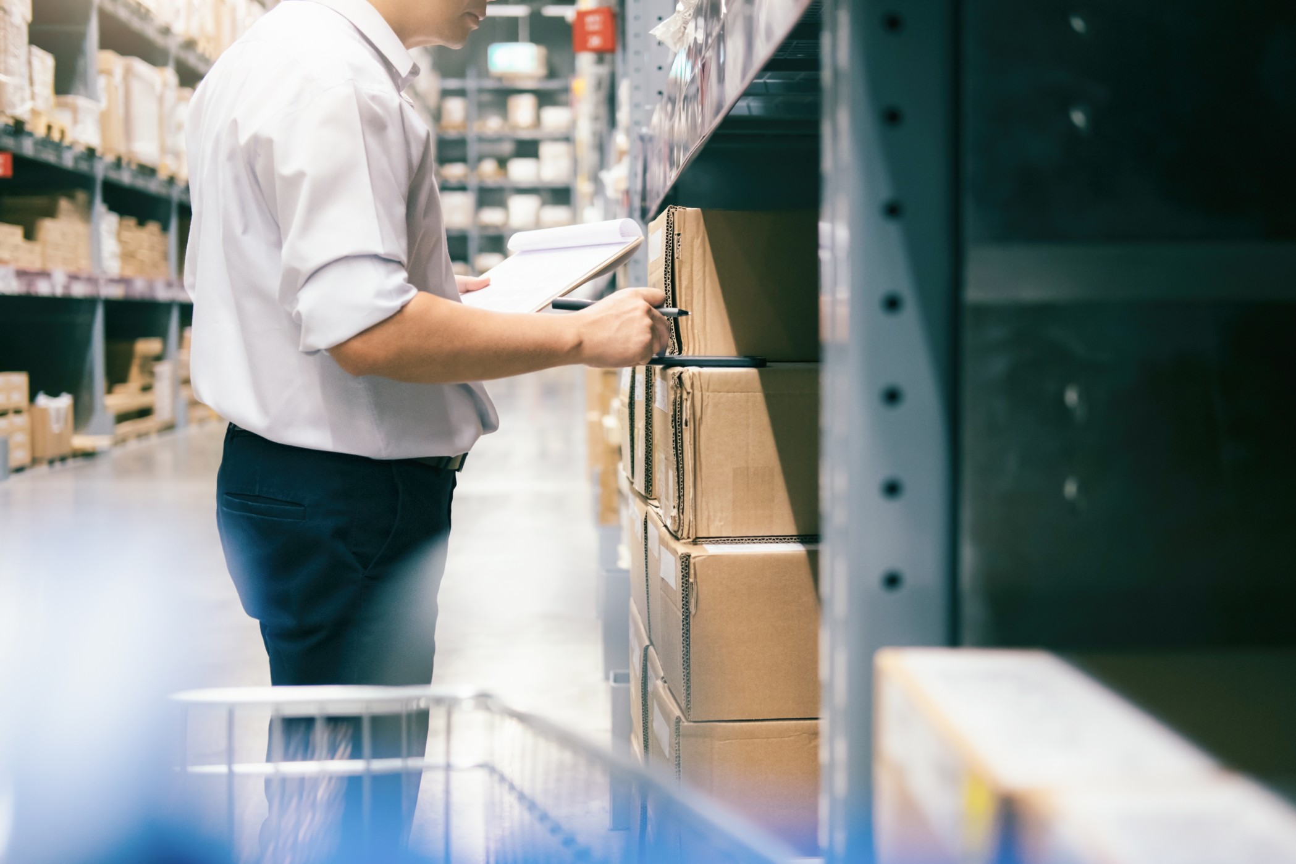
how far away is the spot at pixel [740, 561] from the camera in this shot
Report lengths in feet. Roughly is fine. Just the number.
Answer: 6
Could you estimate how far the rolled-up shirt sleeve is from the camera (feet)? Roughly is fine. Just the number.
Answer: 5
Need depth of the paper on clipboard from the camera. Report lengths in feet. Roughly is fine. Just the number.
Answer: 6
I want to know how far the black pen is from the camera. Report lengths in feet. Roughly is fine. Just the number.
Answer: 6
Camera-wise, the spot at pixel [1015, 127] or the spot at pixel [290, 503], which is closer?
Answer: spot at pixel [1015, 127]
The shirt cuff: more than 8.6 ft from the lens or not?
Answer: no
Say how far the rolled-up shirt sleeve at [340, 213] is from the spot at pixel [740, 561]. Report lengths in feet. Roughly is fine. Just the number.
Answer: 2
